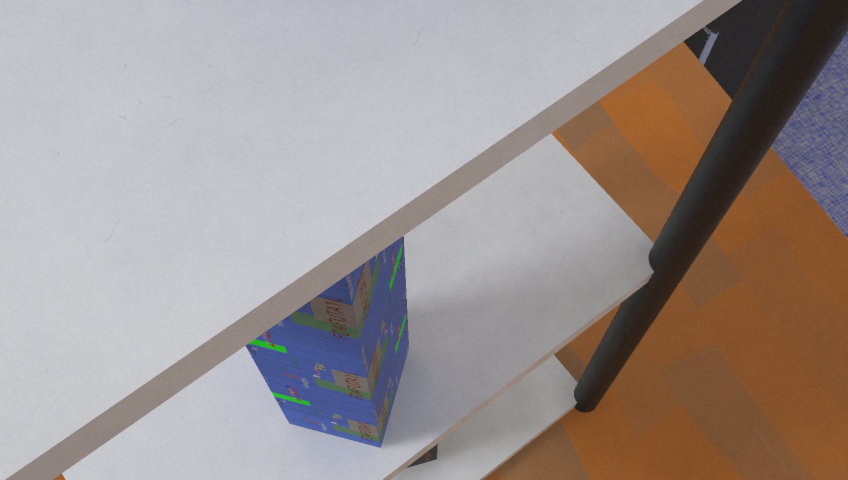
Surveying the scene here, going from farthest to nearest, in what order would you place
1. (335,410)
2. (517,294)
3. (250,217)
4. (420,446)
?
(517,294) > (420,446) > (335,410) > (250,217)

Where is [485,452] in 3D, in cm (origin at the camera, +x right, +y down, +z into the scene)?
(4.0, 13.9, 63.8)

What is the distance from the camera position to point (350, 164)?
0.612ft

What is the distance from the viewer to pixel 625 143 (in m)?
0.745

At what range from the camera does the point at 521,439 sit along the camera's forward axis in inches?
25.25

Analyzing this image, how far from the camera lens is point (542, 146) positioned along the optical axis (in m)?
0.458

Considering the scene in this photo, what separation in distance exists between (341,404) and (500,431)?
1.034 feet

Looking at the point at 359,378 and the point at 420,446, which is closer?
the point at 359,378

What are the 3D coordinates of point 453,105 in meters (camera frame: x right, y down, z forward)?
(0.006, -0.026, 0.192)

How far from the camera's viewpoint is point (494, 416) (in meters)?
0.647

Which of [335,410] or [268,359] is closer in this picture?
[268,359]

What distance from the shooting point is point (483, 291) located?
1.409ft

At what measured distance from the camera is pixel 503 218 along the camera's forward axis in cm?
44.4

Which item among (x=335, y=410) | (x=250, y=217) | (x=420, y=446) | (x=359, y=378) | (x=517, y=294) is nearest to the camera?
(x=250, y=217)

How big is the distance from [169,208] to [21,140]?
3.3cm

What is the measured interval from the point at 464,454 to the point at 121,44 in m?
0.483

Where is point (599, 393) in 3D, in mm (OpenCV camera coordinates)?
(111, 97, 615)

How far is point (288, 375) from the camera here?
1.073ft

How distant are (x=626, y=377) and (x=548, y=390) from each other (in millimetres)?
59

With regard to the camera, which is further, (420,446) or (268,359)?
(420,446)

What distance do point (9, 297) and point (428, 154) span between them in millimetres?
81

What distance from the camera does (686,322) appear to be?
68.8 centimetres

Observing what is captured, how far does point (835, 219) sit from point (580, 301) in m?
1.357
